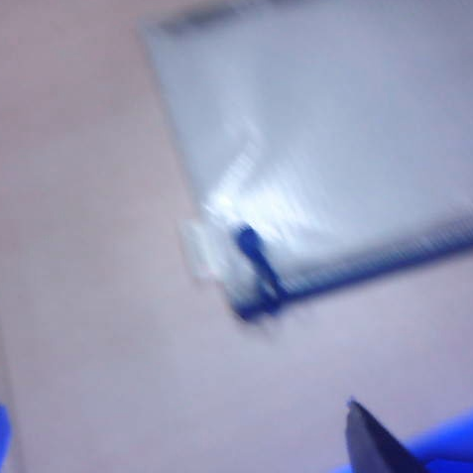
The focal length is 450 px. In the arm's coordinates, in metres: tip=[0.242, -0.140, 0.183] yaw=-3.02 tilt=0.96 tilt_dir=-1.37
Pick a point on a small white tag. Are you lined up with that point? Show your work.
Small white tag: pixel (203, 254)
Going straight down, the gripper lands at: (227, 440)
Gap right in the image ≈ -0.016 m
Gap up in the image ≈ 0.108 m
Image right, in the arm's axes = (cos(yaw), sin(yaw)) = (cos(-3.02), sin(-3.02)) = (-0.993, -0.121)
Image up, in the arm's axes = (-sin(yaw), cos(yaw)) = (0.121, -0.993)
Move = gap right · image right + gap up · image up = -0.016 · (-0.993, -0.121) + 0.108 · (0.121, -0.993) = (0.029, -0.105) m
Goal = tip + move = (0.242, -0.140) + (0.029, -0.105) = (0.271, -0.245) m
Length of the move = √(0.029² + (-0.105)²) = 0.109 m
Lined up (within 0.02 m)? 0.109 ≥ 0.02, so no
